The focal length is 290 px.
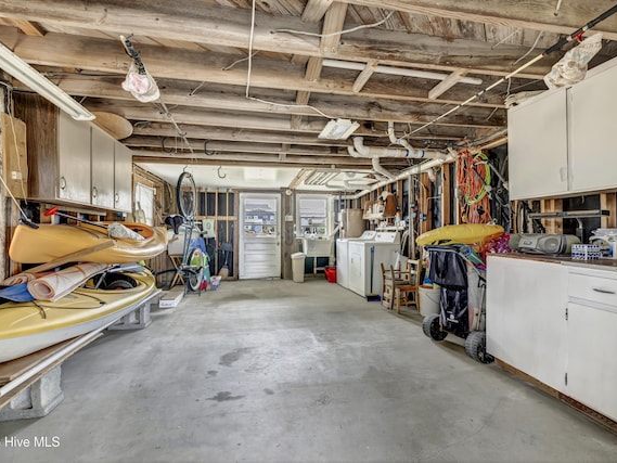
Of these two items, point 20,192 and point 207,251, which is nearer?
point 20,192

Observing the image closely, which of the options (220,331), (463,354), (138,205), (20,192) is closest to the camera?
(20,192)

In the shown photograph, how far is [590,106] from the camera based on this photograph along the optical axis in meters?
2.01

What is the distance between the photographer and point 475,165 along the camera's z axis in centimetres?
357

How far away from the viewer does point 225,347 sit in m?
3.04

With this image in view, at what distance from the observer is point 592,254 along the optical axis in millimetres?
2043

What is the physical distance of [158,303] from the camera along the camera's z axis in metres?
4.69

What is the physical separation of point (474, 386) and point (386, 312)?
2.05 m

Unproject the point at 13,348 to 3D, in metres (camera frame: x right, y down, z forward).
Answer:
(-1.77, 0.70, 1.75)

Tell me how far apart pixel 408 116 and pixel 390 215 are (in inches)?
110

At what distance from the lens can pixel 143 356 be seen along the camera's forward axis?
2825 millimetres

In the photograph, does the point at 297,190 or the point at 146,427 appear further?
the point at 297,190

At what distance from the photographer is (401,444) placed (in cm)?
166

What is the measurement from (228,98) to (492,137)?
289 centimetres

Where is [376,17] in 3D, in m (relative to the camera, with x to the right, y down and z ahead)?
(0.41, -1.30, 1.78)

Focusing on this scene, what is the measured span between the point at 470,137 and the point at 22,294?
182 inches

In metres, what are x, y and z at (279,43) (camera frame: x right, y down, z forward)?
(-0.17, -1.11, 1.73)

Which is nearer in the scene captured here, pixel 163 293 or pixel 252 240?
pixel 163 293

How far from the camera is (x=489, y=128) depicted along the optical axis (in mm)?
3348

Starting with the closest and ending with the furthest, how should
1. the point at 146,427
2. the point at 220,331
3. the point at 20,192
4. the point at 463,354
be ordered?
the point at 146,427
the point at 20,192
the point at 463,354
the point at 220,331

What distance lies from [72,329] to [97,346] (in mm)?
1182

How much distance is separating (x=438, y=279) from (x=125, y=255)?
311cm

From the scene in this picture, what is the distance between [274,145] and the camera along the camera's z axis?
4074 mm
